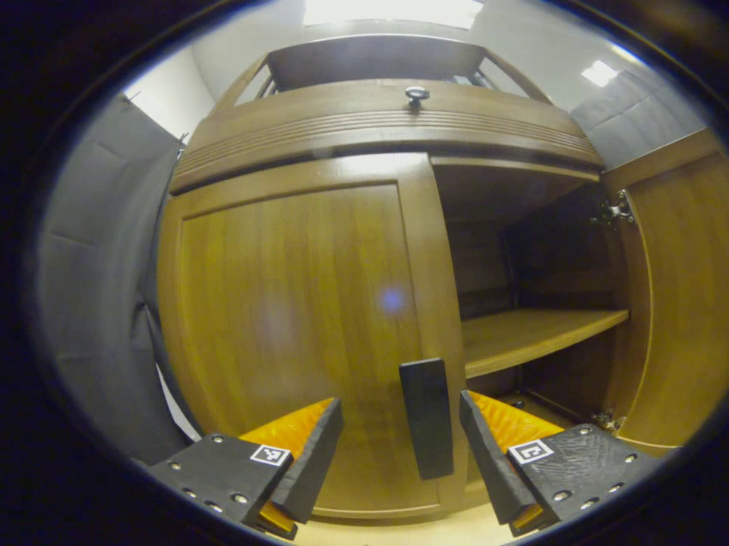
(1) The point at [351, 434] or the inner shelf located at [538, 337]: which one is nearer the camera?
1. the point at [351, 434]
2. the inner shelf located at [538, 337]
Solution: 1
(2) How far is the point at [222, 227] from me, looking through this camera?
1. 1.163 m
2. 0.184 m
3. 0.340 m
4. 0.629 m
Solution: 2
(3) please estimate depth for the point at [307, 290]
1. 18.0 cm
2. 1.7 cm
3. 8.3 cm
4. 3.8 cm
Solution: 1
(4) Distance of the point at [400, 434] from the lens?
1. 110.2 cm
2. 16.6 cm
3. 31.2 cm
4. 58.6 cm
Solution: 2
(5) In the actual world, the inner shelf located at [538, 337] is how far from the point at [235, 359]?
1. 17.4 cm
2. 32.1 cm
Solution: 2
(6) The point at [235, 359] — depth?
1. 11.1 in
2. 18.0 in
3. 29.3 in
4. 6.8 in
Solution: 4
